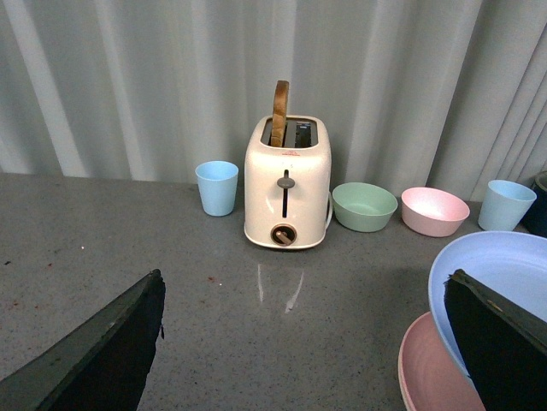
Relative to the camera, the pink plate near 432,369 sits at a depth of 37.6 centimeters.
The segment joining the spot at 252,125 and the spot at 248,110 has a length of 3.0 centimeters.
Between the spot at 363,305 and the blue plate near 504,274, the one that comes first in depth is the blue plate near 504,274.
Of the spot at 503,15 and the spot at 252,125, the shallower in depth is the spot at 503,15.
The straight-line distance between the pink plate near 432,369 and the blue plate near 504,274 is 13.0 centimeters.
